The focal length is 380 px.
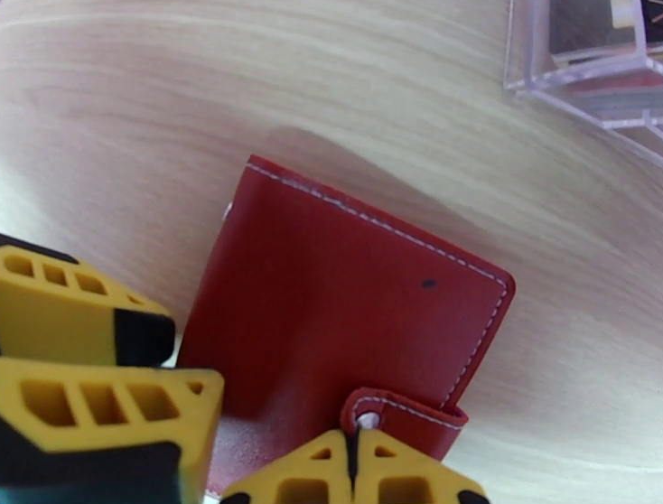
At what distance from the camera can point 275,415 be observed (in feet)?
0.31

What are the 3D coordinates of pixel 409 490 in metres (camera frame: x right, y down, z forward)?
(0.016, 0.051, 0.068)

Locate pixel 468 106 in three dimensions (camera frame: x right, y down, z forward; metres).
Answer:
(0.037, -0.041, 0.095)

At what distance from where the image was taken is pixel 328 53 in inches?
3.88

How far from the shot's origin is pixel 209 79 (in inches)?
4.10

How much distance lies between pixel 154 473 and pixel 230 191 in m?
0.08

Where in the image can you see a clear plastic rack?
(608, 74)

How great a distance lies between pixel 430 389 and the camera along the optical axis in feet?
0.30

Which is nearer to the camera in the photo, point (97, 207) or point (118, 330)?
point (118, 330)

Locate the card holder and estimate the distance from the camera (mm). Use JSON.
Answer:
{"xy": [338, 328], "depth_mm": 92}

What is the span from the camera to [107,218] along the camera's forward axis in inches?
4.48

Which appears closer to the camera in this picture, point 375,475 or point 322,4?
point 375,475

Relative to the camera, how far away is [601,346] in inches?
3.74

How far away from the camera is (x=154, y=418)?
68 mm

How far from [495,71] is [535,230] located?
0.05m

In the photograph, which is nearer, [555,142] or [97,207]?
[555,142]

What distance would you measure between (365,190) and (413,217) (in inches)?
0.58

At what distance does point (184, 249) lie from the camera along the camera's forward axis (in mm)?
110

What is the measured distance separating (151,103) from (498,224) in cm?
11.4
